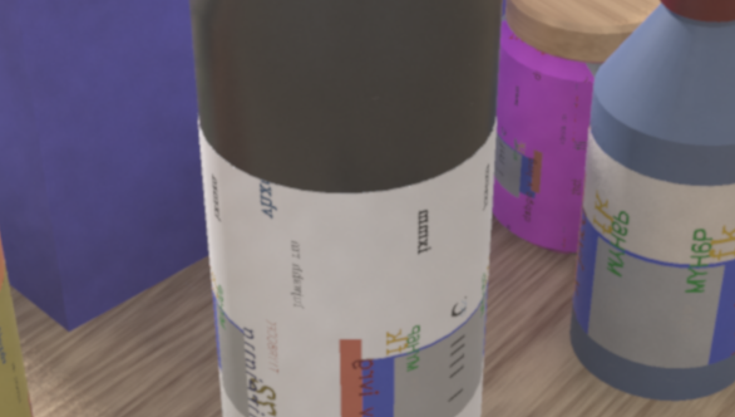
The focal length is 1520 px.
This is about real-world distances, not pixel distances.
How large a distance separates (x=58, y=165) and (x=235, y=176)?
16.0 cm

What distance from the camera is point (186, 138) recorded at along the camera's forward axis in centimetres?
54.8

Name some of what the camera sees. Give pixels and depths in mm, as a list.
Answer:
- bottle (682,182): 465 mm

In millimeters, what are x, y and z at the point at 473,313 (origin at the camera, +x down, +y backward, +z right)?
(28, -403, 28)

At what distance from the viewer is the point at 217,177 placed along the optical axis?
375 millimetres

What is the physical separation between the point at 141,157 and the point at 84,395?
8.5 centimetres

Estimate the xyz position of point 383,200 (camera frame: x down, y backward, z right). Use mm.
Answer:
(-2, -359, 4)

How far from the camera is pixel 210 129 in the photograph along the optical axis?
0.37 m

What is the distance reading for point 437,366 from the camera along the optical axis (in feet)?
1.31

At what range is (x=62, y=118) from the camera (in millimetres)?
502

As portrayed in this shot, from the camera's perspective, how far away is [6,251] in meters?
0.56

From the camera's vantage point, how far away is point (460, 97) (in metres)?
0.35

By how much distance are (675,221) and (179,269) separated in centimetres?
19.7

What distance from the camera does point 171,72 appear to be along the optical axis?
1.733 feet
